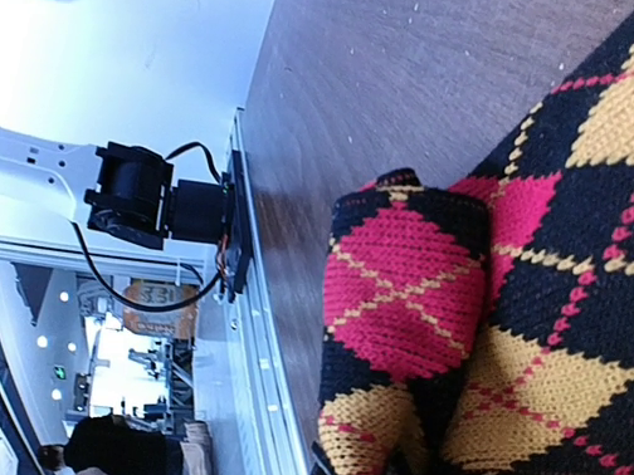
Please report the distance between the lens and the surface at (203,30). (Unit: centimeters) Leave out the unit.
52.5
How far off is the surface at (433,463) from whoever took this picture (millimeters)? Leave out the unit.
82
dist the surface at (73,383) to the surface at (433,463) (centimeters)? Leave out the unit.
406.7
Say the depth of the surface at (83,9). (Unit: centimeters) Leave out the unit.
46.9
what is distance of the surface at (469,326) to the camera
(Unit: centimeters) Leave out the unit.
8.1
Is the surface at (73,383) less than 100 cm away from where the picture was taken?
No
